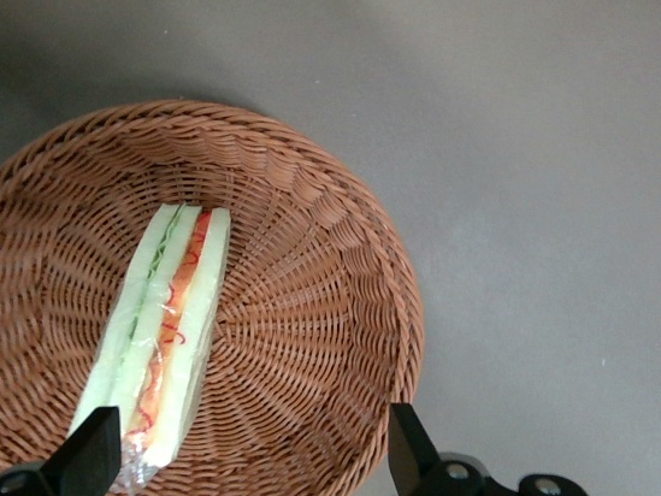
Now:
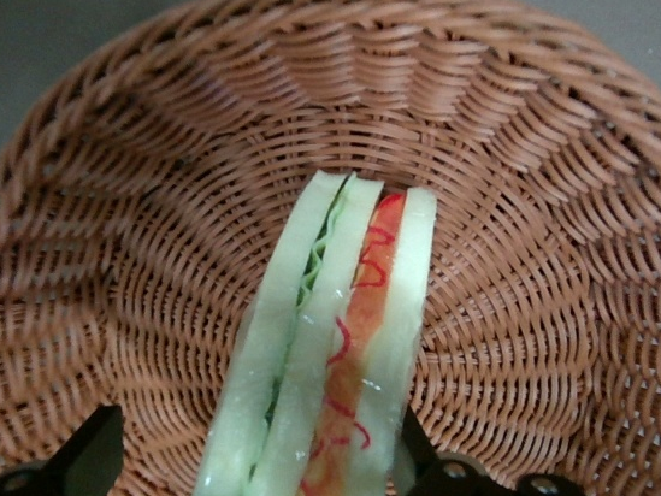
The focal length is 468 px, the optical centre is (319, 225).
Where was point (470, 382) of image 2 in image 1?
[275, 321]
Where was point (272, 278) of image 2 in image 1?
[133, 266]
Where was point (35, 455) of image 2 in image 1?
[0, 406]
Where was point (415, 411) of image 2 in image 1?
[245, 343]
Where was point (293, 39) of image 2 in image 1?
[131, 135]
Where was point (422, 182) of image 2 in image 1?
[228, 203]
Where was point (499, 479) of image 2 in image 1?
[307, 382]
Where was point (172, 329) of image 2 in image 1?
[87, 313]
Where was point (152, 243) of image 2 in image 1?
[67, 259]
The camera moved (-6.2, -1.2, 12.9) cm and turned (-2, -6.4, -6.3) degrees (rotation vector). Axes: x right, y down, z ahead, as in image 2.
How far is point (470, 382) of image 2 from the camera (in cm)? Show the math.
Match in image 1: (275, 321)
Lens distortion: small
Without the rotation = (275, 321) rotated by (2, 6.4, 6.3) degrees = (318, 301)
Shift in x = 318 - 470 = -152 px
Pixels from centre = 318 - 319 = -1 px
Depth = (focal length * move right - pixels from centre * move ahead) / shift = (468 * (-6.2) - (-1) * 12.9) / (-152) = (-2901.6 - (-12.9)) / (-152) = -2888.7 / (-152) = 19.0 cm
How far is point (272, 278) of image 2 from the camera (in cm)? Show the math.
Match in image 1: (133, 266)
Lens distortion: small
Without the rotation = (133, 266) rotated by (2, 6.4, 6.3) degrees = (189, 231)
Shift in x = 189 - 272 = -83 px
Pixels from centre = 189 - 319 = -130 px
Depth = (focal length * move right - pixels from centre * move ahead) / shift = (468 * (-6.2) - (-130) * 12.9) / (-83) = (-2901.6 - (-1677)) / (-83) = -1224.6 / (-83) = 14.8 cm
